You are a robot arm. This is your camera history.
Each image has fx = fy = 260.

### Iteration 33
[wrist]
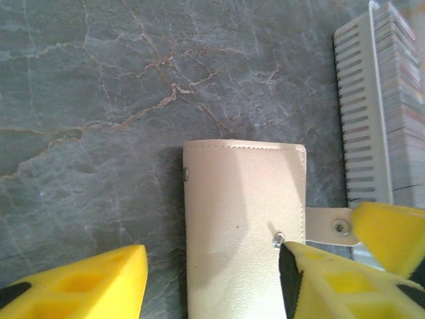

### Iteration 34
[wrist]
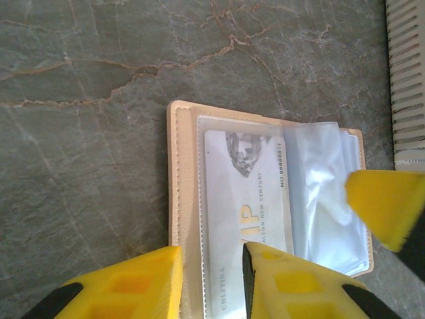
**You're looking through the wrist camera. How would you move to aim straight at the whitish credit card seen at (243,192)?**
right: 0.015 m; up: 0.002 m

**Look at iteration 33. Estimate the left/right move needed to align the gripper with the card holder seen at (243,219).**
right: 0.014 m

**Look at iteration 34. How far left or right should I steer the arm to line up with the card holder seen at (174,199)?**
left: 0.016 m

